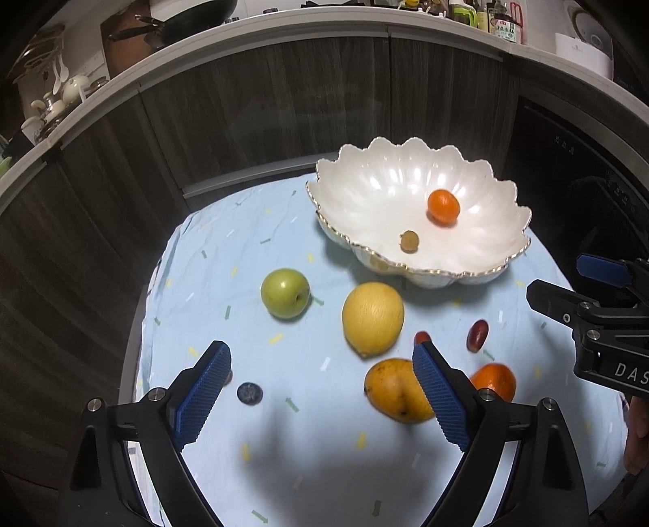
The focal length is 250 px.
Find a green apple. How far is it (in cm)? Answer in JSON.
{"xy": [284, 288], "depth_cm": 22.7}
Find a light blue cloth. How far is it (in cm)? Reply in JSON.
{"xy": [316, 465], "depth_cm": 15.9}
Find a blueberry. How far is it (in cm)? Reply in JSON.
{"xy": [248, 392], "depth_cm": 19.4}
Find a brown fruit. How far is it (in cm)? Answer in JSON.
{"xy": [393, 390], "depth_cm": 16.7}
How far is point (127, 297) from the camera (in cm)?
73.9
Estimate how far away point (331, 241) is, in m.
0.314
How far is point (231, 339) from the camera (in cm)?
23.9
